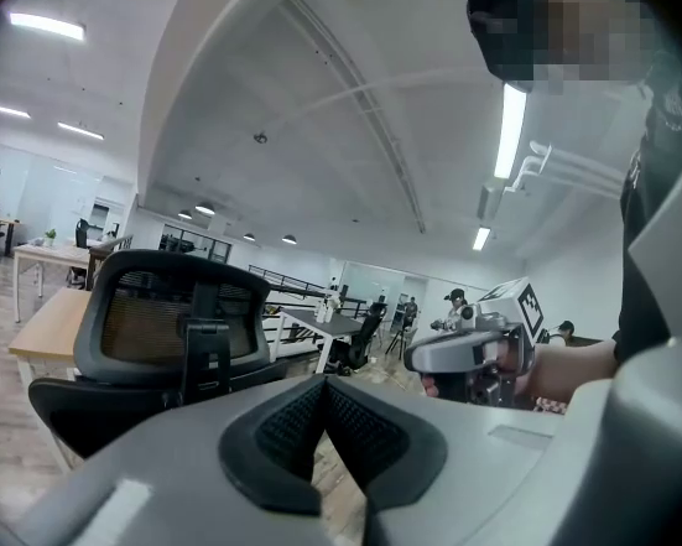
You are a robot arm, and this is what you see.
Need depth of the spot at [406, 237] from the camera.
Approximately 513.5 cm.
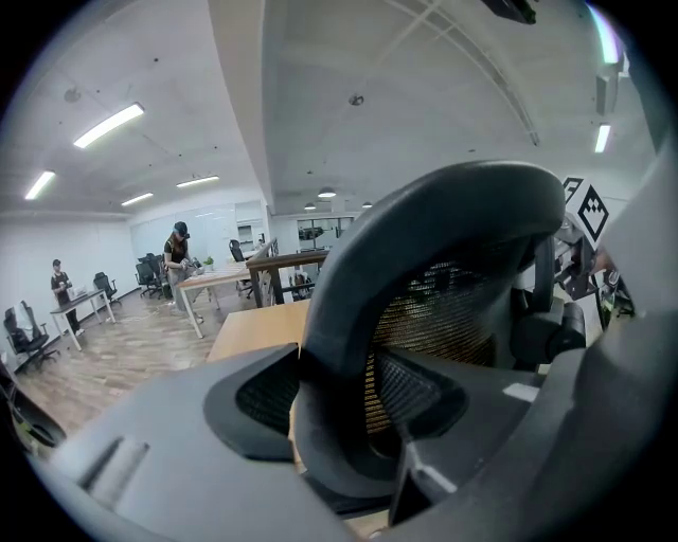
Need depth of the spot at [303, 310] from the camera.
Approximately 92.1 cm.
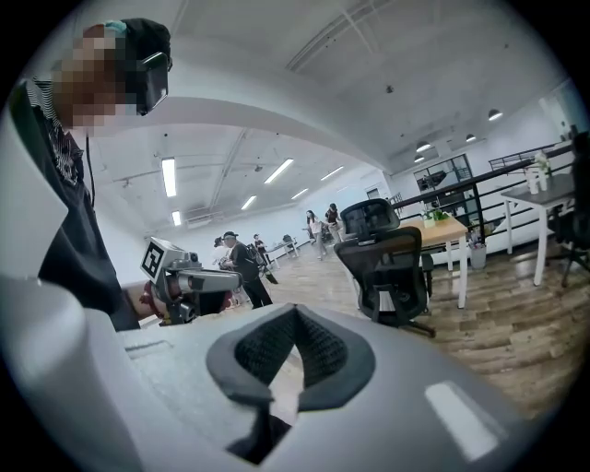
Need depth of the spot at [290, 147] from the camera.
Approximately 352.5 cm.
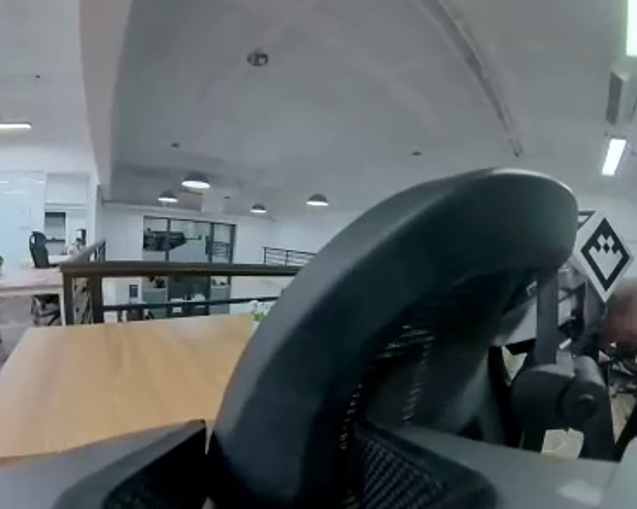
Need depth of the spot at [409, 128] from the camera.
Approximately 400.6 cm.
